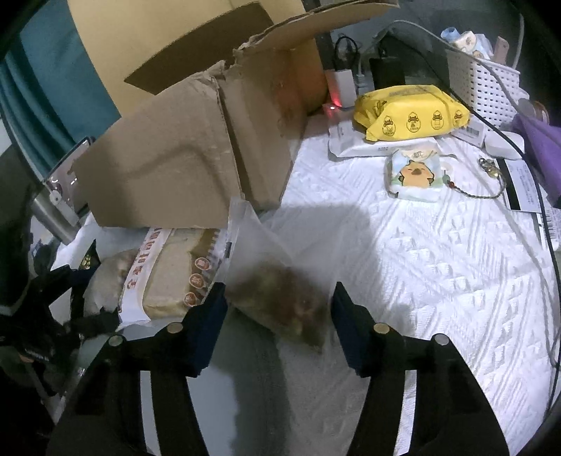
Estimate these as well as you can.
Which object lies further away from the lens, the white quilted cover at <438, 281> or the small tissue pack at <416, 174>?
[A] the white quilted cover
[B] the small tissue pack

B

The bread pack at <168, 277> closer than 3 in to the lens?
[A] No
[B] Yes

A

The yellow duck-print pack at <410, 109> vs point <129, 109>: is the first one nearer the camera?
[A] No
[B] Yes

B

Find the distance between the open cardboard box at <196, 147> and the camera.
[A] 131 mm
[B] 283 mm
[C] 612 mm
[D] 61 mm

A

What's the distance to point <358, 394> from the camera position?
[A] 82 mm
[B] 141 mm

A

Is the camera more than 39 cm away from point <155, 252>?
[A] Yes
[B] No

B

